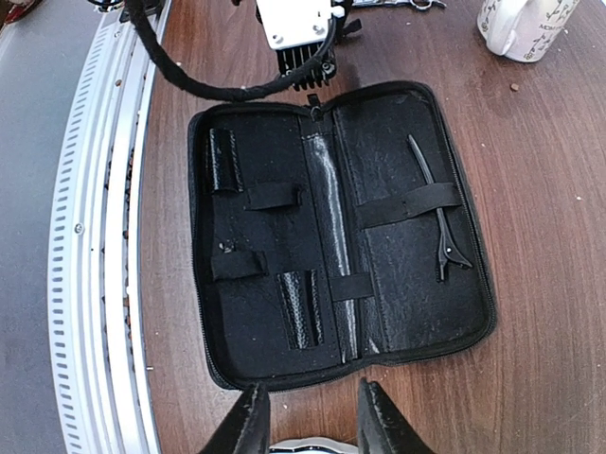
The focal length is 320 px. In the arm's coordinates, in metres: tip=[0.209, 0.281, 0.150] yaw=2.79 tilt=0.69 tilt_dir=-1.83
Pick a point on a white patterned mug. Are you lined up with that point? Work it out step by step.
White patterned mug: at (504, 19)
Where the gripper would land if lowered straight down: (326, 351)
Error right in the image ≈ 0.163 m
Error up in the image ≈ 0.244 m
Image right, in the arm's axes = (cos(yaw), sin(yaw)) = (cos(2.79), sin(2.79)) = (-0.939, 0.344)
Image up, in the arm's axes = (-sin(yaw), cos(yaw)) = (-0.344, -0.939)
Move = error right × image right + error up × image up = 0.163 × (-0.939, 0.344) + 0.244 × (-0.344, -0.939) = (-0.237, -0.173) m
New position = tip + move = (0.209, 0.281) + (-0.237, -0.173) = (-0.028, 0.108) m
Distance to move = √((-0.237)² + (-0.173)²) = 0.293 m
Lined up (within 0.02 m)? 0.293 ≥ 0.02, so no
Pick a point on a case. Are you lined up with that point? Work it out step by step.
Case: at (316, 235)
Where the gripper would land if lowered straight down: (326, 351)
Error right in the image ≈ -0.005 m
Error up in the image ≈ 0.083 m
Image right, in the arm's axes = (cos(yaw), sin(yaw)) = (cos(2.79), sin(2.79)) = (-0.939, 0.344)
Image up, in the arm's axes = (-sin(yaw), cos(yaw)) = (-0.344, -0.939)
Move = error right × image right + error up × image up = -0.005 × (-0.939, 0.344) + 0.083 × (-0.344, -0.939) = (-0.024, -0.080) m
New position = tip + move = (0.209, 0.281) + (-0.024, -0.080) = (0.185, 0.201) m
Distance to move = √((-0.024)² + (-0.080)²) = 0.084 m
Lined up (within 0.02 m)? 0.084 ≥ 0.02, so no
